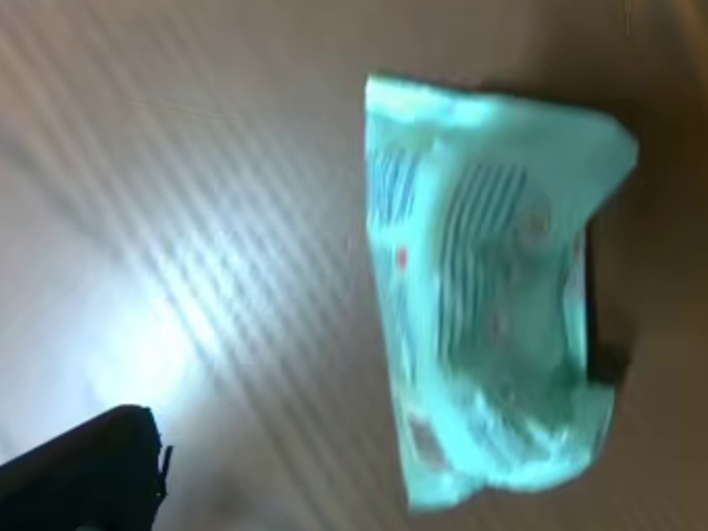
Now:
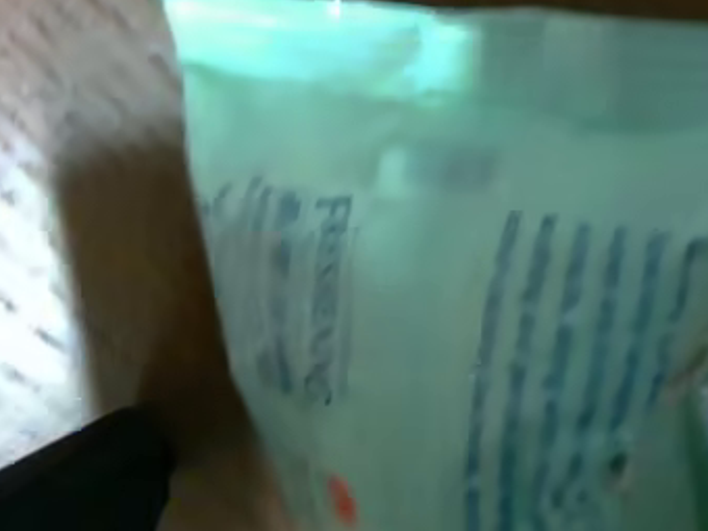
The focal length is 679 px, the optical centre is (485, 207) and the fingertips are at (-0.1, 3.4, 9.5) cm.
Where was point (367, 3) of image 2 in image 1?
[439, 91]
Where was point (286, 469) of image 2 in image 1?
[381, 257]
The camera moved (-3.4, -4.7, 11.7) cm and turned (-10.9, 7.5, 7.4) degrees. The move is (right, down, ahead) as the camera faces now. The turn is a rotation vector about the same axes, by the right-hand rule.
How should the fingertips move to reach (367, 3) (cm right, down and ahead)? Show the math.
Match in image 1: (439, 91)
Lens distortion: small
Without the rotation = (439, 91) rotated by (10.9, -7.5, -7.4) degrees = (319, -38)
Shift in x = 319 - 367 = -48 px
Pixels from centre = 319 - 485 = -166 px
Depth = (focal length * move right - pixels from centre * move ahead) / shift = (679 * (-3.4) - (-166) * 11.7) / (-48) = (-2308.6 - (-1942.2)) / (-48) = -366.4 / (-48) = 7.6 cm
Right of the camera = (x - centre x) * depth / focal length = (367 - 485) * 7.6 / 679 = -1.3 cm
Down from the camera = (y - centre y) * depth / focal length = (3 - 207) * 7.6 / 679 = -2.3 cm
Offset = (right, down, depth) - fingertips = (-1.3, -2.3, 7.6) - (-0.1, 3.4, 9.5) = (-1.2, -5.7, -1.9) cm
Between the fingers? no
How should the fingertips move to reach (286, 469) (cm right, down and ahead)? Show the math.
Match in image 1: (381, 257)
Lens distortion: small
Without the rotation = (381, 257) rotated by (10.9, -7.5, -7.4) degrees = (286, 146)
Shift in y = 146 - 469 = -323 px
Pixels from centre = 146 - 207 = -61 px
Depth = (focal length * move down - pixels from centre * move ahead) / shift = (679 * (-4.7) - (-61) * 11.7) / (-323) = (-3191.3 - (-713.7)) / (-323) = -2477.6 / (-323) = 7.7 cm
Right of the camera = (x - centre x) * depth / focal length = (286 - 485) * 7.7 / 679 = -2.3 cm
Down from the camera = (y - centre y) * depth / focal length = (469 - 207) * 7.7 / 679 = 3.0 cm
Offset = (right, down, depth) - fingertips = (-2.3, 3.0, 7.7) - (-0.1, 3.4, 9.5) = (-2.2, -0.4, -1.8) cm
Between the fingers? maybe
